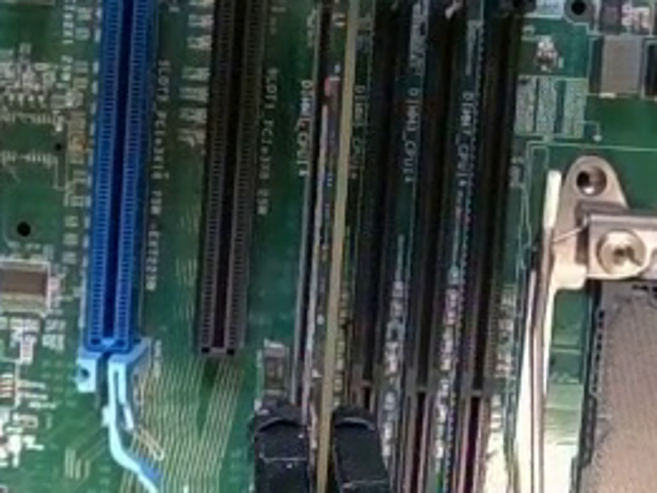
Please report the distance between the lens and the spot at pixel [565, 280].
A) 41 centimetres B) 19 centimetres
Answer: B
Work out how far the spot at pixel [212, 127] is from the spot at pixel [464, 443].
A) 8 centimetres B) 4 centimetres
Answer: A
What's the camera depth reading for the large green motherboard @ [21, 159]?
A) 19 centimetres B) 11 centimetres
Answer: A
What's the range from the camera to the spot at pixel [283, 33]?
A) 65 centimetres B) 35 centimetres C) 18 centimetres
Answer: C
Please report the distance between the lens and the spot at pixel [544, 320].
A) 30 centimetres B) 19 centimetres C) 12 centimetres
Answer: B
